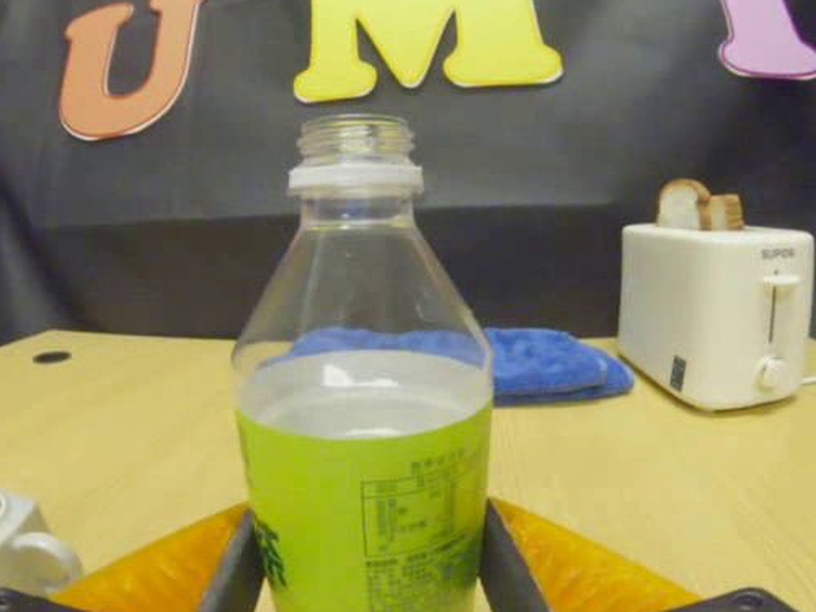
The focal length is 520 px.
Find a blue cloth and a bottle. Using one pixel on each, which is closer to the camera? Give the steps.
Blue cloth: pixel (549, 366), depth ≈ 44.7 cm
Bottle: pixel (361, 350), depth ≈ 10.4 cm
Depths: 10.4 < 44.7
Closer to the camera: bottle
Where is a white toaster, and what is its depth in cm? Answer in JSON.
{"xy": [717, 284], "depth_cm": 33.9}
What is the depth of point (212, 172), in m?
0.712
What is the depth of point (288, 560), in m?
0.107
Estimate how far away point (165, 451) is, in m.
0.355
